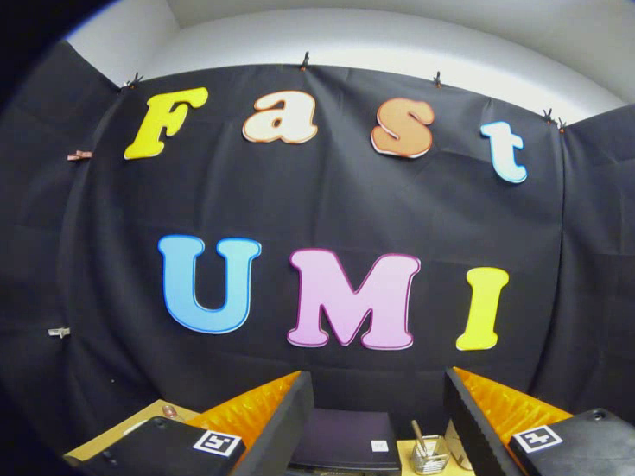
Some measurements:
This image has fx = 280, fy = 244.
Check whether the distance from the camera to the point at 314,260 is below 140 centimeters.
yes

Less than 100 centimeters between the lens and the point at 284,187?
yes

Has the point at 203,89 got more than 190 centimeters of space between it and the camera?
no

